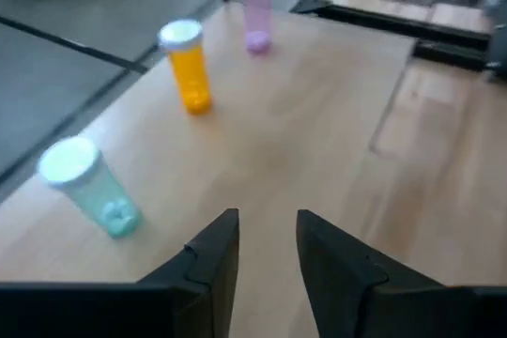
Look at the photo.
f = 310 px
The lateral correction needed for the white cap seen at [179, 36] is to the left.
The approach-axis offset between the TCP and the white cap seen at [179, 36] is 10.8 centimetres.
